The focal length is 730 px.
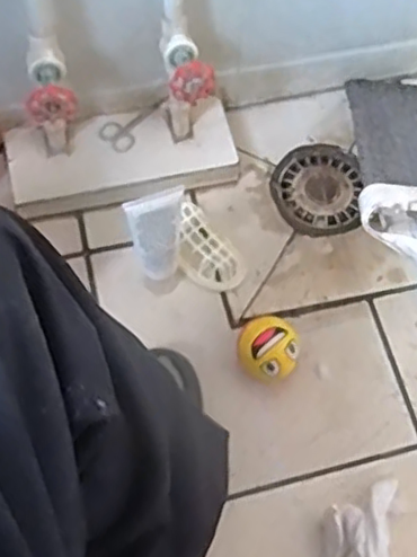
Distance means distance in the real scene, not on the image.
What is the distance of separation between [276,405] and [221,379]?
0.07 m

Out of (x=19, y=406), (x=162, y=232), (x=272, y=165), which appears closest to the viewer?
(x=19, y=406)

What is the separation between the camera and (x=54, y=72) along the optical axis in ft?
2.44

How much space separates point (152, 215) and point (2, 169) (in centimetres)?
28.8

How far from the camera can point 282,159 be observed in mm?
921

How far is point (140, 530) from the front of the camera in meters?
0.53

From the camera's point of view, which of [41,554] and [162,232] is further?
[162,232]

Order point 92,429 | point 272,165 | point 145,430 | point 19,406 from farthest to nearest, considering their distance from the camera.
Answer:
point 272,165 > point 145,430 > point 92,429 > point 19,406

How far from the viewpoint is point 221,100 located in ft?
3.02

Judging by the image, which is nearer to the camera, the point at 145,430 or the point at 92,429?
the point at 92,429

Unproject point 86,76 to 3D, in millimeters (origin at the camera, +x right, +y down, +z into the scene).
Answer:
(-140, -231, 833)

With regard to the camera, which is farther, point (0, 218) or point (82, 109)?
point (82, 109)

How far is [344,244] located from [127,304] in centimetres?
26.5

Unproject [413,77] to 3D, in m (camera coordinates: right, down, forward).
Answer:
(0.279, -0.274, 0.972)

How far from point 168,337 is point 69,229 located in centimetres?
17.3

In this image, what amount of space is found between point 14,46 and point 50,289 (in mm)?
462

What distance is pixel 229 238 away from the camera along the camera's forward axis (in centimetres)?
86.4

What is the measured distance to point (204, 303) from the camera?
0.83 m

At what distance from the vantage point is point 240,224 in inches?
34.55

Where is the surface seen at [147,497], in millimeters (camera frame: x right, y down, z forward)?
(-41, 147, 509)

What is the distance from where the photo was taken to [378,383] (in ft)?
2.60

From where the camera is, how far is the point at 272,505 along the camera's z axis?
0.74 meters

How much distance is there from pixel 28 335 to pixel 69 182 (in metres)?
0.52
